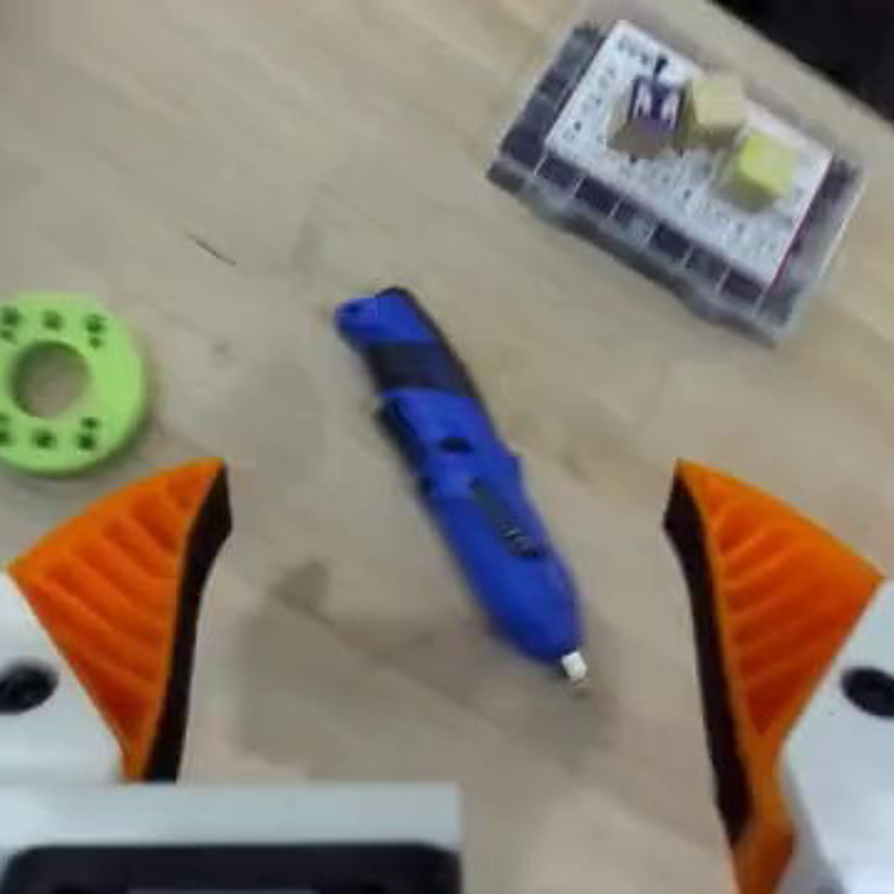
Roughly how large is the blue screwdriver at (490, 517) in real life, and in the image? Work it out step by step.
True span ≈ 23.1 cm
Opposite edges: (368, 296), (583, 685)
Span in the image = √((583 - 368)² + (685 - 296)²) = 444 px
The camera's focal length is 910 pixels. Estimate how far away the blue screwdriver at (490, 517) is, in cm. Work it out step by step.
Depth = focal length × true span / span in the image = 910 × 23.1 / 444 = 47.3 cm
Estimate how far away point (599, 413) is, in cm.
51.5
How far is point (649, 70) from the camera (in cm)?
51.8
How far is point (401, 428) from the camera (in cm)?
46.0
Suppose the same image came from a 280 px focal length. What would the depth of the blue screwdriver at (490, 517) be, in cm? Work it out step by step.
Depth = focal length × true span / span in the image = 280 × 23.1 / 444 = 14.6 cm
